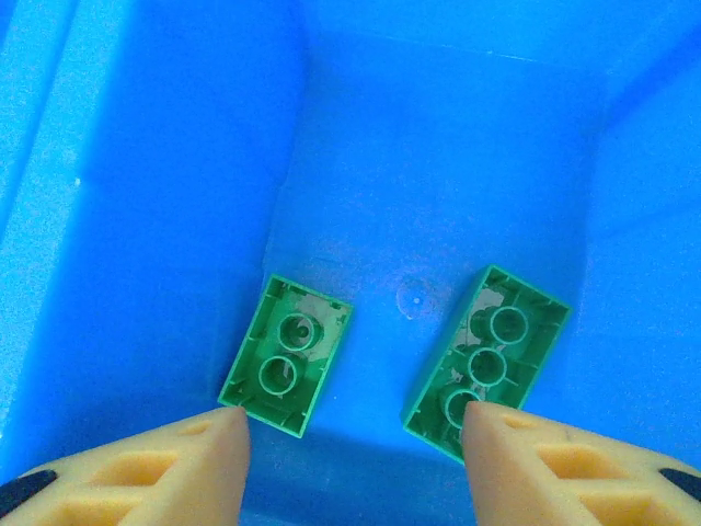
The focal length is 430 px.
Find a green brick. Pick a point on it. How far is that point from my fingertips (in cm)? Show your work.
Where the fingertips would meet: at (356, 425), depth ≈ 9.3 cm
Green brick: at (283, 361), depth ≈ 15.6 cm
Forward = object depth − fingertip depth = 15.6 − 9.3 = 6.3 cm
Right of the fingertips ≈ -2.6 cm
Down from the fingertips ≈ 0.0 cm
Straight-line distance = √(forward² + right² + down²) = √(6.3² + (-2.6)² + 0.0²) = 6.8 cm
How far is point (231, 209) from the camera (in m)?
0.131
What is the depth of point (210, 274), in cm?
12.3
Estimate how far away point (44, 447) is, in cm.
7.1
